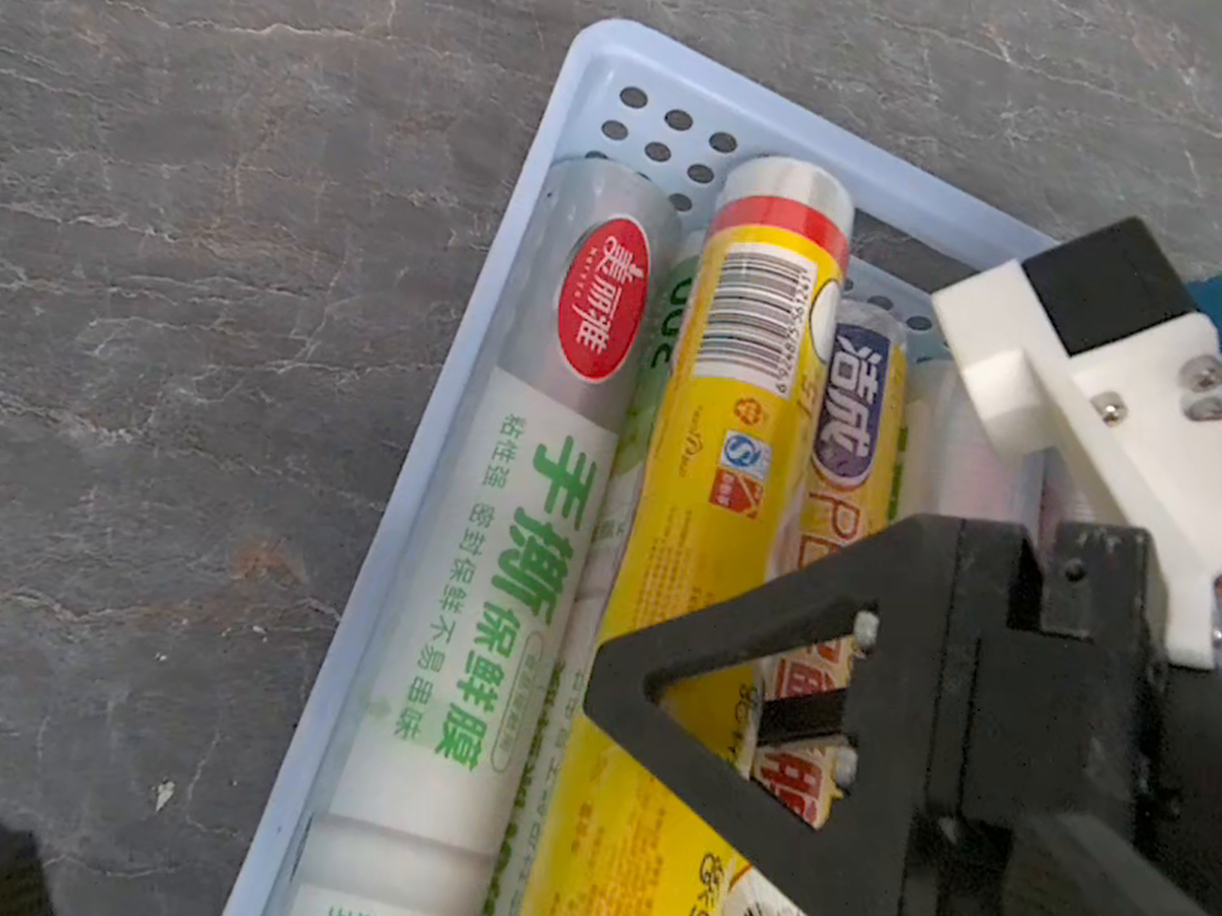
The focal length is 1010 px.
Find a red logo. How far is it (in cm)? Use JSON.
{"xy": [605, 291], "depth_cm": 29.1}
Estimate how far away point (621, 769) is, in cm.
21.3
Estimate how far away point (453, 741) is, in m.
0.23
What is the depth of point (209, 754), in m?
0.26
